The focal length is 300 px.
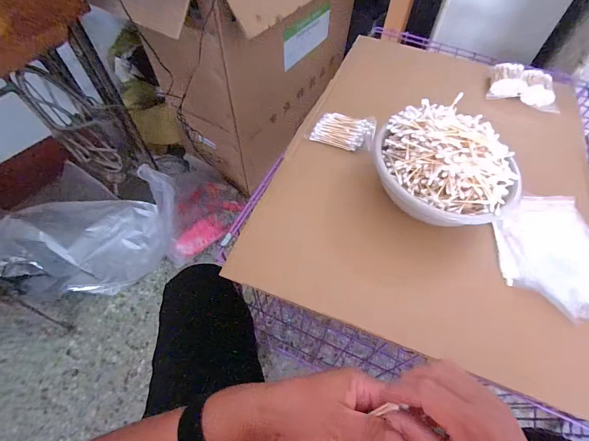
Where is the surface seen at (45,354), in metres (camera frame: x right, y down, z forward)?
(-0.652, 0.353, 0.826)

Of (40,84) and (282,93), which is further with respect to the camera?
(282,93)

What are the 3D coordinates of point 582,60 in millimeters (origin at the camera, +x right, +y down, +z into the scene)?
(650, -361, 640)

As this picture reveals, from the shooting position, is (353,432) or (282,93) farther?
(282,93)

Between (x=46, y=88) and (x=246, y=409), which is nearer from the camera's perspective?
(x=246, y=409)

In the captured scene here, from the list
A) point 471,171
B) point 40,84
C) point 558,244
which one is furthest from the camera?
point 40,84

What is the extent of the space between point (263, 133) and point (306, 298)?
0.657m

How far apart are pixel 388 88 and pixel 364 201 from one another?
10.14 inches

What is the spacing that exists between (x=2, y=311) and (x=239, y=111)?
0.832m

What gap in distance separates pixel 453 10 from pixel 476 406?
3.739 ft

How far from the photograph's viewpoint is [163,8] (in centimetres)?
55.3

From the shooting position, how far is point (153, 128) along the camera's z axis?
1.102 m

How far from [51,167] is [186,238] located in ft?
1.929

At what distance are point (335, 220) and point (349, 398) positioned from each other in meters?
0.326

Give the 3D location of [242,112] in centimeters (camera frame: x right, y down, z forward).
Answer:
(-15.2, -31.8, 89.7)

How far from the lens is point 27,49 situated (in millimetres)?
575

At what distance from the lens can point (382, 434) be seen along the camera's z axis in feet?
0.797

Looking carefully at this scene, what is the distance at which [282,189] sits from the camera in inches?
20.24

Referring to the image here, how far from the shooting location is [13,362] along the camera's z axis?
0.811 meters

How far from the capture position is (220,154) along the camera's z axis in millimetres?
1045

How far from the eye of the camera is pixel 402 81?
60.9 cm

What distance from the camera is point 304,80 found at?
1.100 meters

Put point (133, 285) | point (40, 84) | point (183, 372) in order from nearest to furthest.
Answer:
point (183, 372) < point (40, 84) < point (133, 285)
